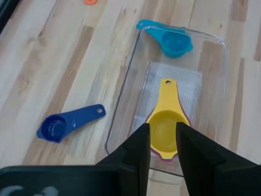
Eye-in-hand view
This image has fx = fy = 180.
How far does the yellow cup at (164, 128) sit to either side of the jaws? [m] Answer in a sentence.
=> The arm's lateral step to align the jaws with the yellow cup at (164, 128) is 0.022 meters right.
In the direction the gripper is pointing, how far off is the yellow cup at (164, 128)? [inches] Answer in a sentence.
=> The along-axis distance from the fingertips to the yellow cup at (164, 128) works out to 7.5 inches.
